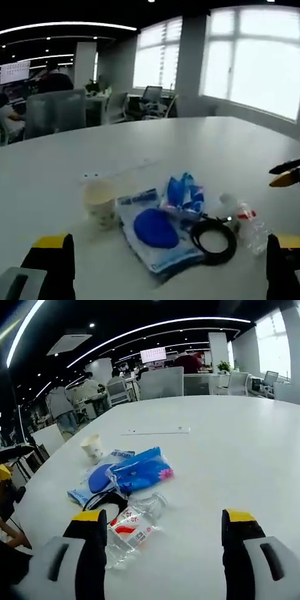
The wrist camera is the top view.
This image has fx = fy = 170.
Is the paper cup @ (100,200) more distant from the camera than 10 cm? Return a boolean.
Answer: True
Is the blue packet @ (183,192) more distant from the camera than 20 cm? Return a boolean.
Answer: True
Is pixel (234,287) more distant from the camera than 10 cm? Return a boolean.
Answer: True
Is pixel (168,74) more distant from the camera than 400 cm? Return a boolean.
Answer: False
Is pixel (227,80) more distant from the camera than 500 cm? Return a boolean.
Answer: False
Is pixel (238,25) more distant from the camera than 400 cm? Return a boolean.
Answer: False
Please determine whether pixel (93,214) is closer to the camera than pixel (57,241). Return a boolean.
Answer: False
How far is pixel (174,167) from where the picture was taken? Report lengths in cm. Answer in a sentence.
Answer: Measured from the camera, pixel (174,167) is 55.1 cm away.
